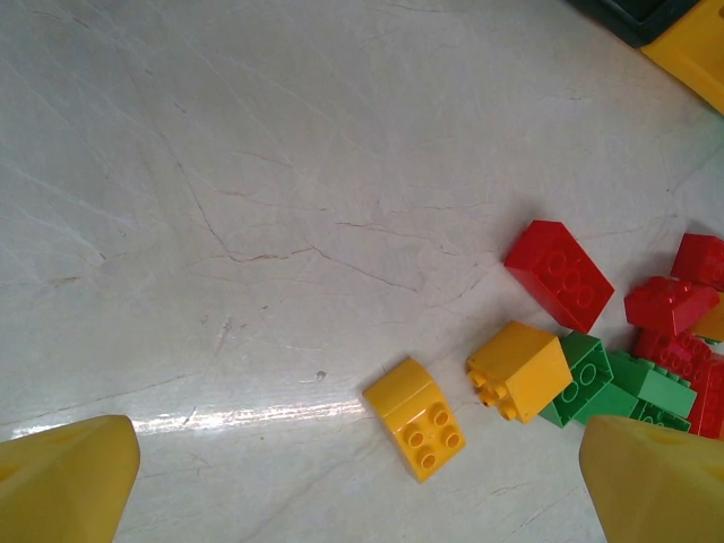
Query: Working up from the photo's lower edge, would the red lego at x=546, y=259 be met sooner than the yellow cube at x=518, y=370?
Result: No
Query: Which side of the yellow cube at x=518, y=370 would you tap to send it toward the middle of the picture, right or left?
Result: Right
